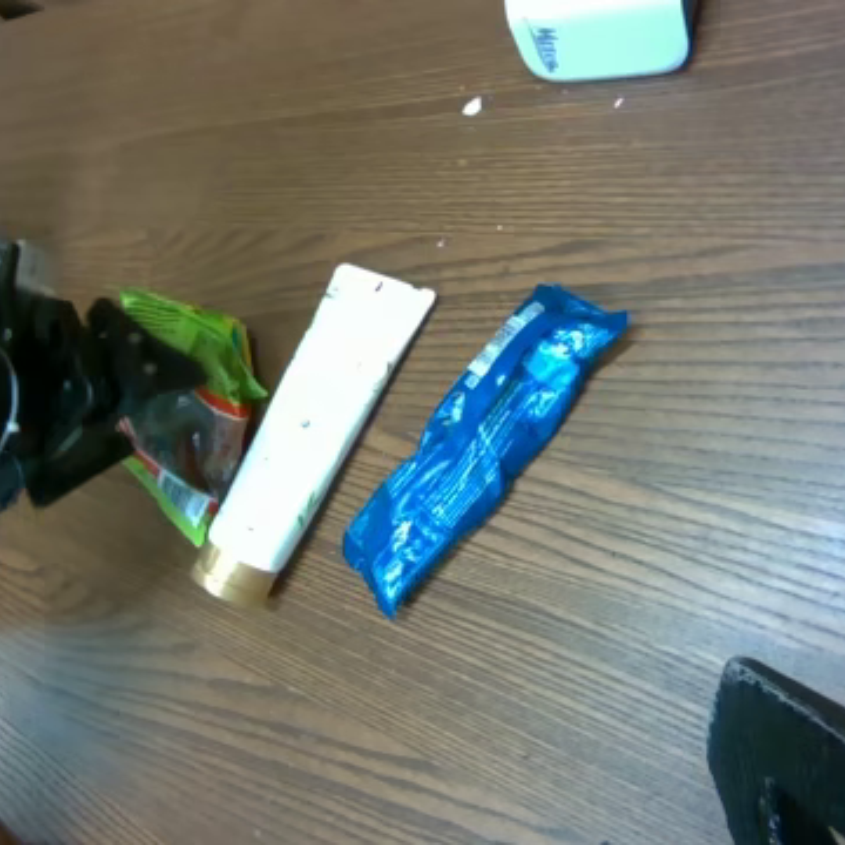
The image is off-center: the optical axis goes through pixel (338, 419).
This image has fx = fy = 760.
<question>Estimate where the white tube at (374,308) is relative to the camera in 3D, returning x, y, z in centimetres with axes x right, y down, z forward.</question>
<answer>(2.2, -6.6, 45.7)</answer>
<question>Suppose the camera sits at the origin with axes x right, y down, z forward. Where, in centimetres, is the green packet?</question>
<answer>(-9.8, 0.9, 49.0)</answer>
